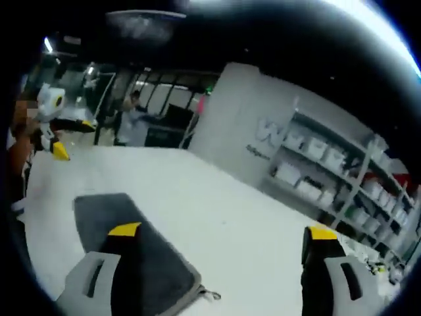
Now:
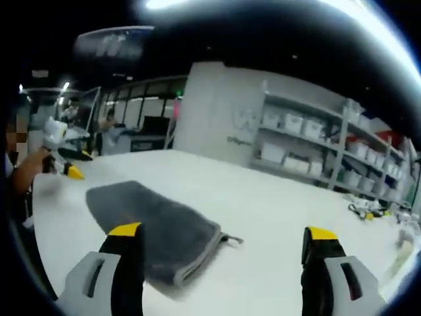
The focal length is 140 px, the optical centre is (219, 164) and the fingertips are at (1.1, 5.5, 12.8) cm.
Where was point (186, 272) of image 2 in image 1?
out of view
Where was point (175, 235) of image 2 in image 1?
[149, 278]
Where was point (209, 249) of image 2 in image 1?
[184, 303]
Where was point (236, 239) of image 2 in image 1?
[214, 294]
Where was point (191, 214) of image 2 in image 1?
[171, 256]
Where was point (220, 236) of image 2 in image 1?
[198, 290]
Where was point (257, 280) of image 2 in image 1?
out of view
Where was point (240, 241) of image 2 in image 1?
[218, 297]
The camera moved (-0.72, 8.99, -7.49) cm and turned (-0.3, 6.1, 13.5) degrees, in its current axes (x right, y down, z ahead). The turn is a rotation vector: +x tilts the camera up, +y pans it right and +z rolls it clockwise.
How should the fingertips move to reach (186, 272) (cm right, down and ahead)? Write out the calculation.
In image 1: out of view, so can't triangulate
Depth ≈ 14.7 cm
Right of the camera ≈ -4.6 cm
Down from the camera ≈ 15.1 cm
Offset = (right, down, depth) - fingertips = (-4.6, 15.1, 14.7) - (1.1, 5.5, 12.8) = (-5.7, 9.6, 1.9) cm
Would the fingertips close on that exact spot? no
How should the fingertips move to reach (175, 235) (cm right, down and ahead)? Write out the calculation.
In image 1: (149, 278)
Lens distortion: too large to triangulate
Depth ≈ 22.0 cm
Right of the camera ≈ -7.8 cm
Down from the camera ≈ 12.8 cm
Offset = (right, down, depth) - fingertips = (-7.8, 12.8, 22.0) - (1.1, 5.5, 12.8) = (-8.9, 7.3, 9.2) cm
Would the fingertips close on that exact spot? no
